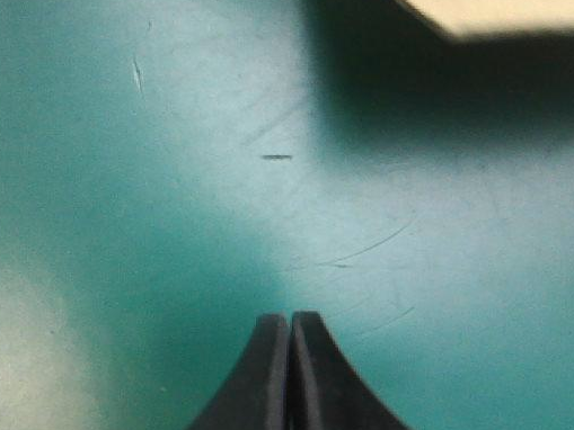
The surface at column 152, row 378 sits 17.2 centimetres from the camera.
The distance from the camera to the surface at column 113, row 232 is 17.3 centimetres.
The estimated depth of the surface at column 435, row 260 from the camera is 18.1 centimetres.
